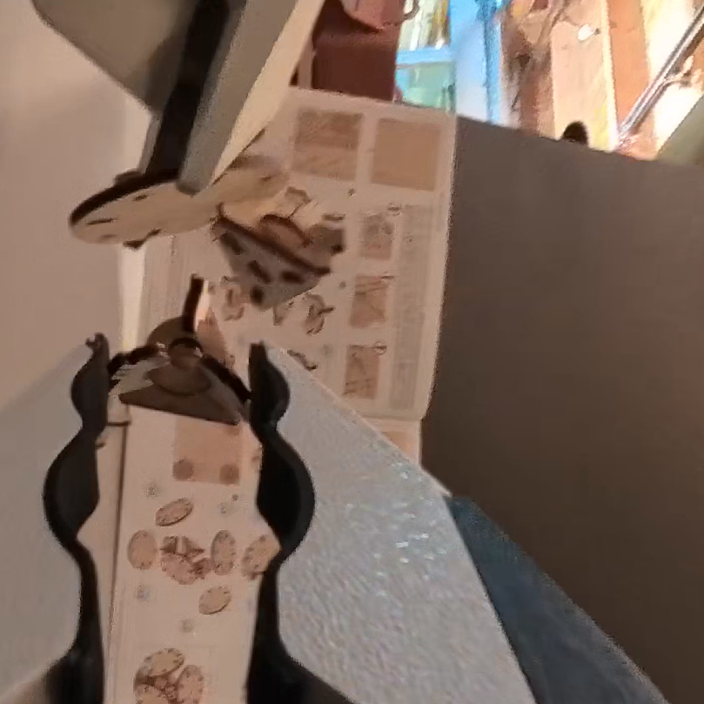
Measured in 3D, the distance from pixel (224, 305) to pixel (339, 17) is 2.222 meters.
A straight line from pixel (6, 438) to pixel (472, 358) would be 0.407 meters long.
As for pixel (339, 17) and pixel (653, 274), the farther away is pixel (339, 17).
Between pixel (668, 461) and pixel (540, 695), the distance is 0.494 meters.
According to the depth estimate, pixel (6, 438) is 0.092 meters from the camera.
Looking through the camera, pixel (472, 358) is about 0.482 meters away.
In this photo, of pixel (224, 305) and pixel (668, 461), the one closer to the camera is pixel (224, 305).
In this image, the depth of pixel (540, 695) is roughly 0.072 meters.
